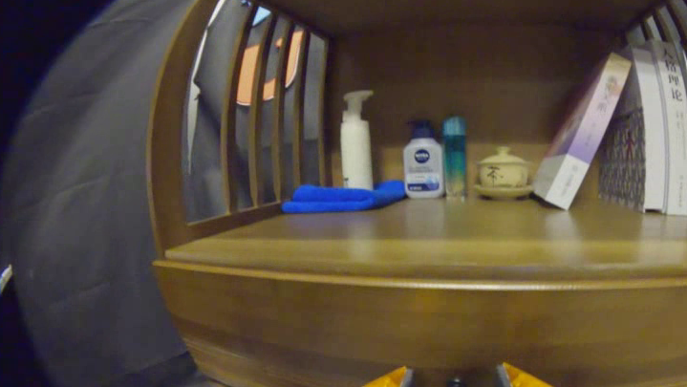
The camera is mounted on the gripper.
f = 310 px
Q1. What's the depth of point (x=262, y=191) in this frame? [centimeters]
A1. 40.6 cm

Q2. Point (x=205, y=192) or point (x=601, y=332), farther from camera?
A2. point (x=205, y=192)

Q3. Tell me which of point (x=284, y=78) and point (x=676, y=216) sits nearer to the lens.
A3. point (x=676, y=216)

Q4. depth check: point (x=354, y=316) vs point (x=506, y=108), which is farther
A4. point (x=506, y=108)

